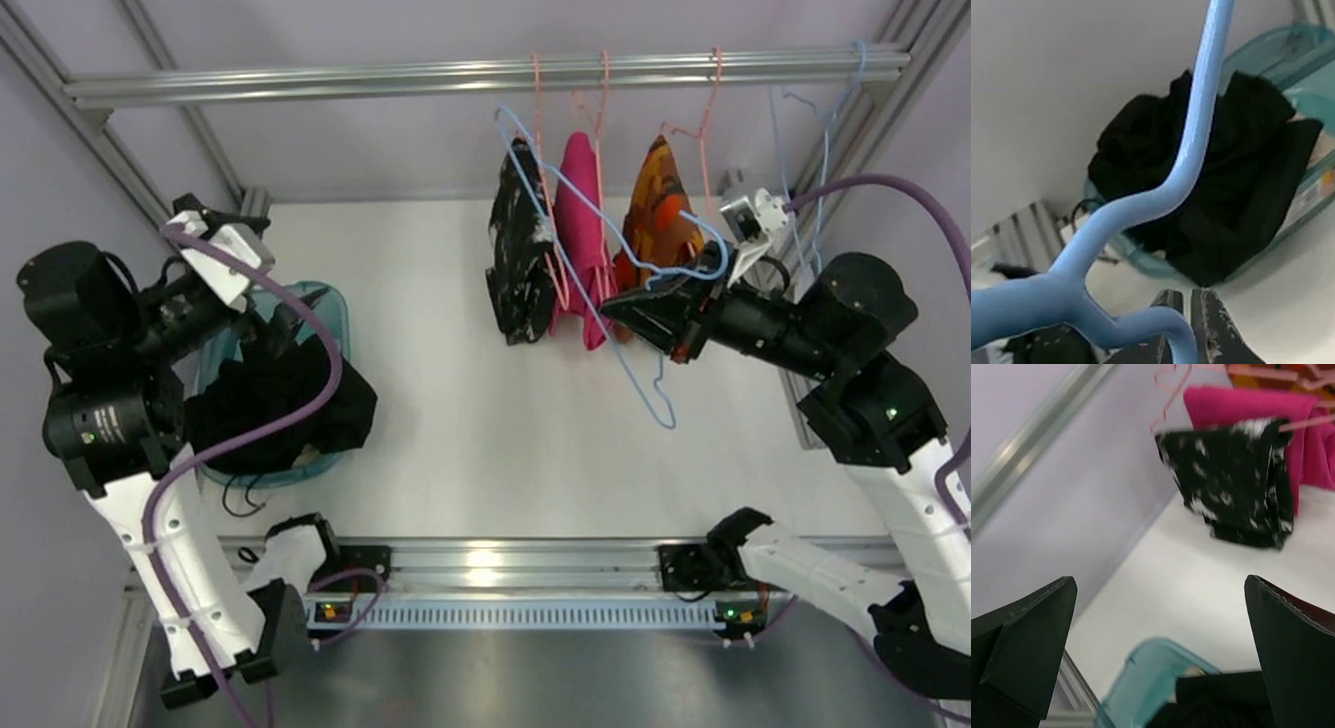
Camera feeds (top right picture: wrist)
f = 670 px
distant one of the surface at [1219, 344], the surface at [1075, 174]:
The surface at [1075, 174].
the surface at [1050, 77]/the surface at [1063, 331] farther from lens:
The surface at [1050, 77].
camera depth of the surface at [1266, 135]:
27 inches.
